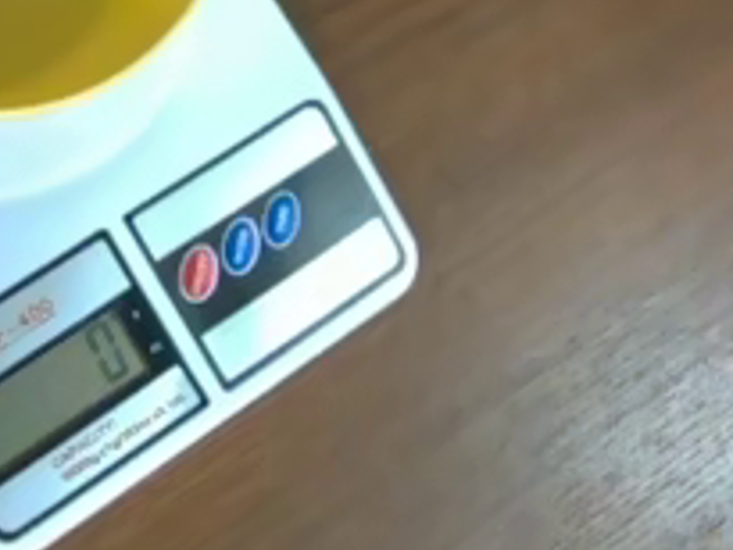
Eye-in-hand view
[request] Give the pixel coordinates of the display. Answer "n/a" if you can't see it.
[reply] (x=58, y=369)
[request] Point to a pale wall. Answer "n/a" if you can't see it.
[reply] n/a
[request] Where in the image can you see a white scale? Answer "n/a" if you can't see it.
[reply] (x=130, y=351)
